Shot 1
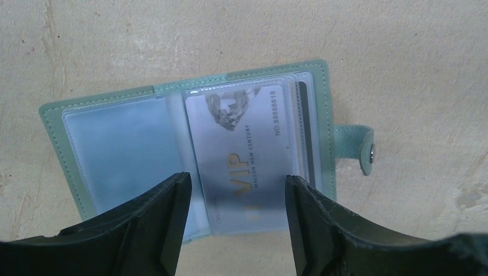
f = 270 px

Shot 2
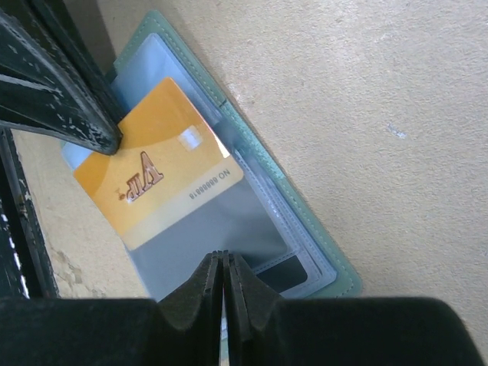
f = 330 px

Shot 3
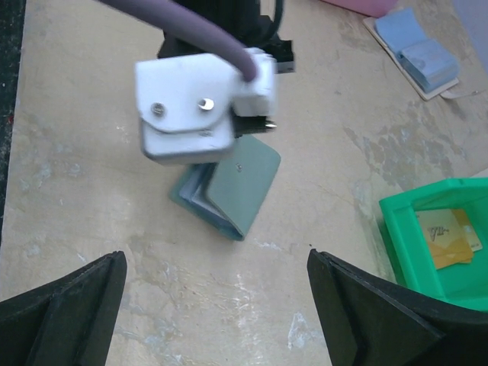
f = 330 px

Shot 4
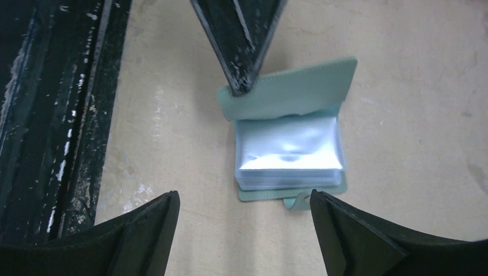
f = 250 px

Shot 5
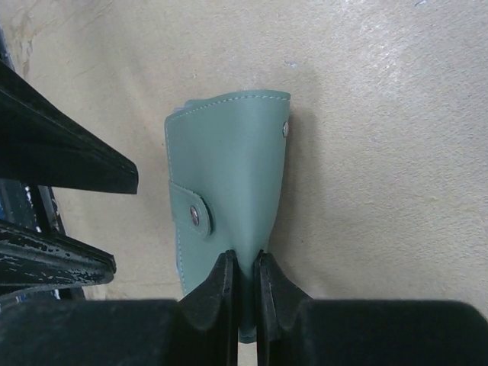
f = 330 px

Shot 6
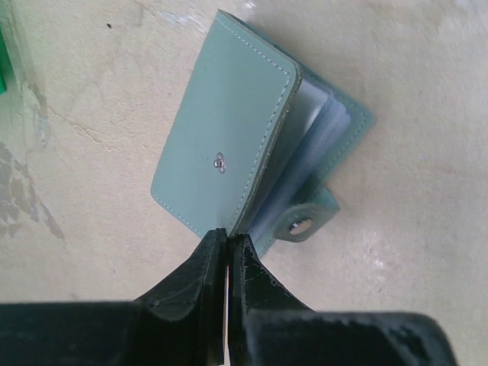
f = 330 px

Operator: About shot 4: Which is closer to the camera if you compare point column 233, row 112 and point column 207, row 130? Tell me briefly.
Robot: Point column 233, row 112 is closer to the camera.
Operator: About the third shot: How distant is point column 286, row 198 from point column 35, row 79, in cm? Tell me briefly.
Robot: Straight line: 27.8 centimeters.
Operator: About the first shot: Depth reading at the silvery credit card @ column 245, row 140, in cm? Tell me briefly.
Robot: About 15.2 centimeters from the camera.
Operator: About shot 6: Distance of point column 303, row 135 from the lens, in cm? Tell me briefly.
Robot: I'd say 15.2 centimeters.
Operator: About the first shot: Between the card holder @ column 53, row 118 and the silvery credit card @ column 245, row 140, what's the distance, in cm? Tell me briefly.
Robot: It's about 10.1 centimeters.
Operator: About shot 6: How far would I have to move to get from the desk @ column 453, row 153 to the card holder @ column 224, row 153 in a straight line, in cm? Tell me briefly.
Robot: 9.7 centimeters or so.
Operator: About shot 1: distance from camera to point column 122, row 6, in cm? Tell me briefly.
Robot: It's about 14.9 centimeters away.
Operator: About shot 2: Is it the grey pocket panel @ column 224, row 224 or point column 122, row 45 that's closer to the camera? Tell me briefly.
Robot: The grey pocket panel @ column 224, row 224 is in front.
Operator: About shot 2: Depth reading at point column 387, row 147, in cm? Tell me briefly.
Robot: 13.2 centimeters, roughly.
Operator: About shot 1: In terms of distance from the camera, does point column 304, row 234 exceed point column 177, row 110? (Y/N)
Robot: N
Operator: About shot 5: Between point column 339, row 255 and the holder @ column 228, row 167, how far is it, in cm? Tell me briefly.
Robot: 6.6 centimeters
